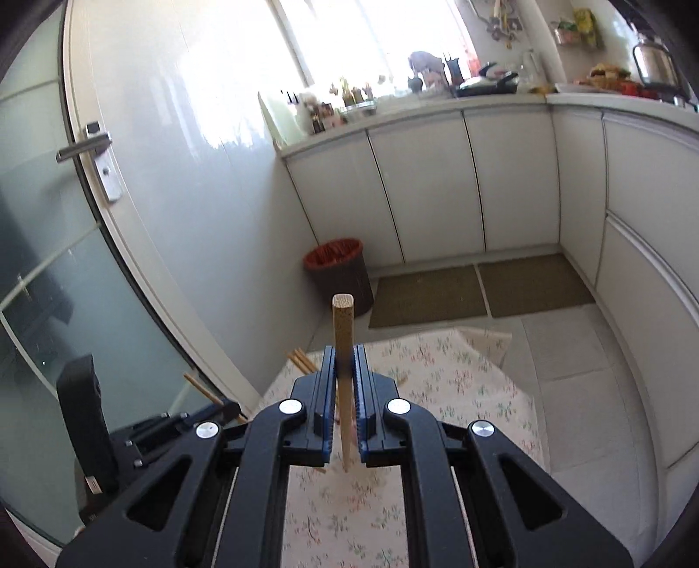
what is distance between the spot at column 452, row 226 and the spot at column 133, row 279
1: 70.8 cm 2: 115.9 cm
2
What's the distance from my viewpoint to the spot at column 558, row 259?
1: 100.2 cm 2: 56.7 cm 3: 32.1 cm
1
Distance of the spot at column 452, row 226 from camera < 250 cm?
1: No 2: Yes
2
What distance is the spot at column 485, row 375 from the camera at?
1: 26.2 cm 2: 14.3 cm 3: 88.1 cm 4: 48.0 cm
4
Which one is farther, camera-wise: the spot at column 205, row 126 or the spot at column 460, row 257?
1: the spot at column 460, row 257 2: the spot at column 205, row 126
1
i need the depth for the spot at column 133, row 279
1: 38.2 cm 2: 63.4 cm
1
What is the distance between the spot at column 205, row 126 and the spot at column 558, row 248, measured point to point?
1: 94.0 cm 2: 157.3 cm
2
